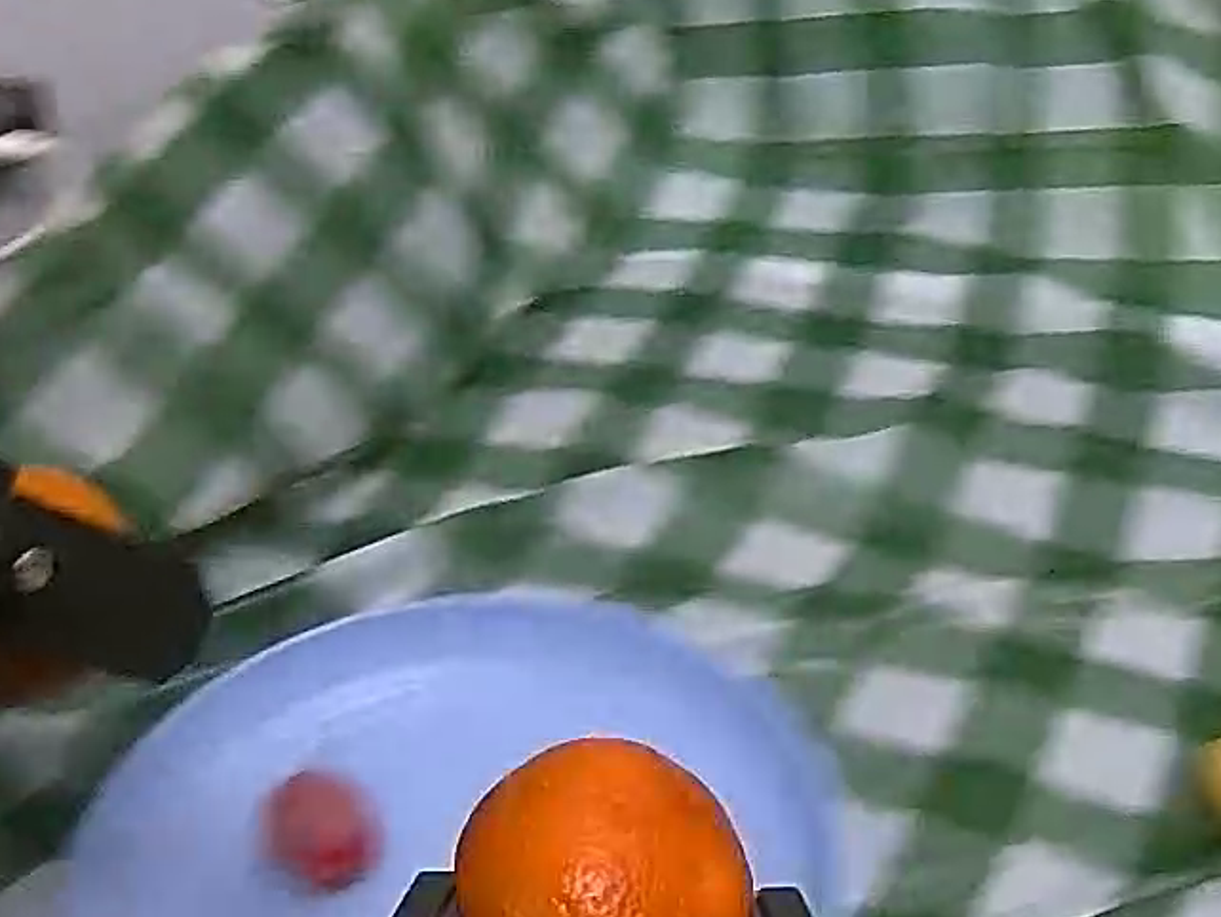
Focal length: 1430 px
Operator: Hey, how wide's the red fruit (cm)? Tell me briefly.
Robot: Maybe 3.3 cm.
